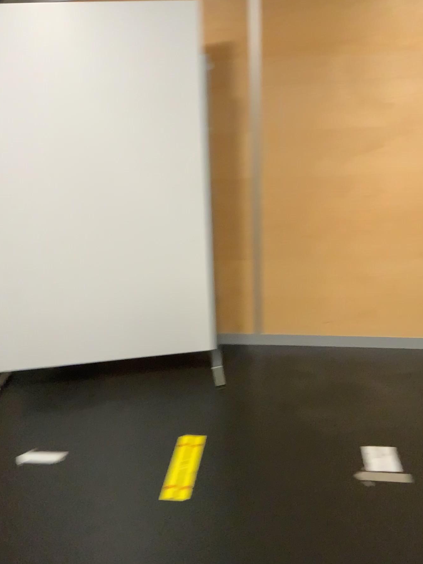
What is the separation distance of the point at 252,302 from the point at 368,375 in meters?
0.82

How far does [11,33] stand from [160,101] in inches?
28.4

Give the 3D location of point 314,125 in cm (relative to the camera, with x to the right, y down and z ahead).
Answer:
(57, -87, 276)

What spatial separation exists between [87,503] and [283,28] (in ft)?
8.03

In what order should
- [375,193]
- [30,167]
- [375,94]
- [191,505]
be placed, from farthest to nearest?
[375,193], [375,94], [30,167], [191,505]

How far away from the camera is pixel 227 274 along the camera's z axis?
3081 millimetres

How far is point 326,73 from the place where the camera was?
2.66 m

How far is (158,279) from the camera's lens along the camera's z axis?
2.74 metres

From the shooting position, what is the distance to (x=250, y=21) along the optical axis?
8.65 ft

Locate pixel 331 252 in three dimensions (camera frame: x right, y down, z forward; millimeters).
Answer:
(711, -173, 2995)

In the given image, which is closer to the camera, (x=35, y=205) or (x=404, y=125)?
(x=35, y=205)

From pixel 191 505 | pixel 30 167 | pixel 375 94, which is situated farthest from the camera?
pixel 375 94

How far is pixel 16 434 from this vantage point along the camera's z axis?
2.44 m

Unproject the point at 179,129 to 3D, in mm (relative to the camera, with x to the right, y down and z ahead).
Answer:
(-159, -758, 2496)

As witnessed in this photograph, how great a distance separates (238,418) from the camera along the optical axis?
250 cm

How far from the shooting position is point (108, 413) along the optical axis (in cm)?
258

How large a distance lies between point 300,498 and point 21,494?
1.11m

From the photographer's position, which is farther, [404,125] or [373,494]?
[404,125]

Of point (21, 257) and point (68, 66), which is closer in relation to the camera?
point (68, 66)

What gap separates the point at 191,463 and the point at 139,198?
4.26 ft

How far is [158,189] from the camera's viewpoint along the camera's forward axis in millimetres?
2579

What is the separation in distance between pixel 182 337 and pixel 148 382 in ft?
1.02

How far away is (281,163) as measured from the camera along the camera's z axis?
2863mm
